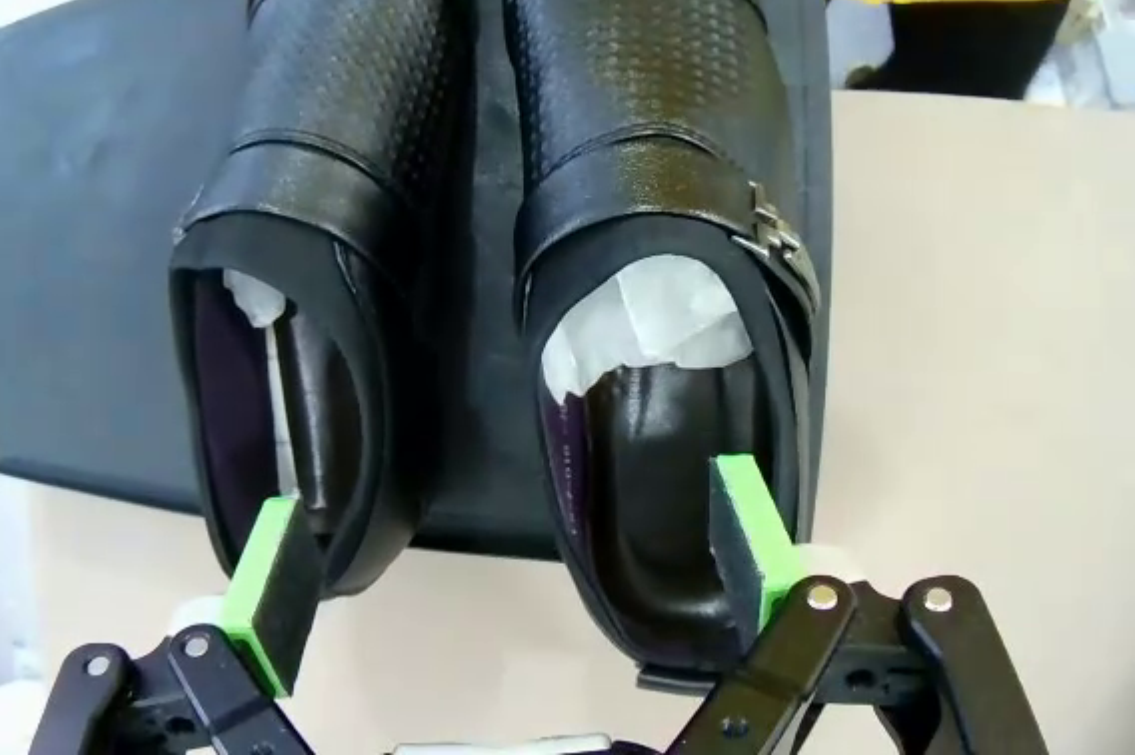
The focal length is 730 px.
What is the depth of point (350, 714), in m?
0.339
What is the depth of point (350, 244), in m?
0.188
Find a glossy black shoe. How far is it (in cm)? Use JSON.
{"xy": [316, 206], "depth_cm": 18.6}
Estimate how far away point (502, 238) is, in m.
0.263
